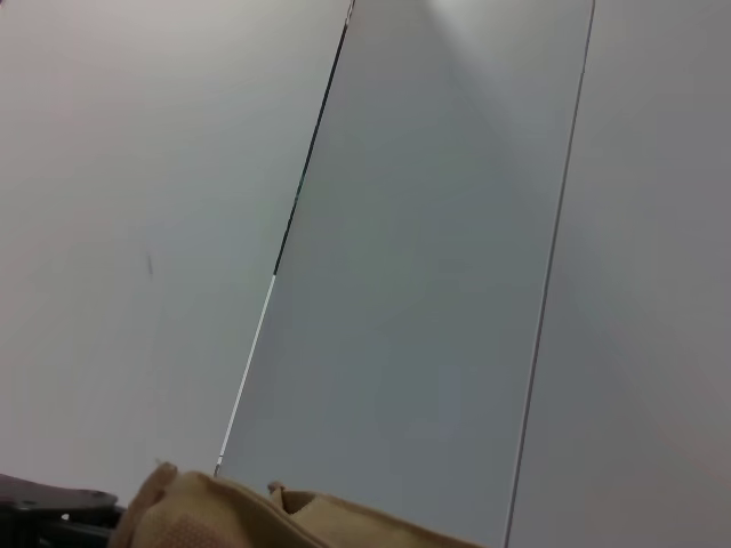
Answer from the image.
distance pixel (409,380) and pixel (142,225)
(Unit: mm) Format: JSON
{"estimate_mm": 352}
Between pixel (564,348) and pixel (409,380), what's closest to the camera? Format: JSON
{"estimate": "pixel (564,348)"}
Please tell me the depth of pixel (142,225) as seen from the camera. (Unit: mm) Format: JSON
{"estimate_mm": 788}
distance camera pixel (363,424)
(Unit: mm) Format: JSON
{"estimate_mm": 716}
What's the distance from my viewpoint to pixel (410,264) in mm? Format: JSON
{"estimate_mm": 756}
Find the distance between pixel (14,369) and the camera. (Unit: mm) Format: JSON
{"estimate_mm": 712}
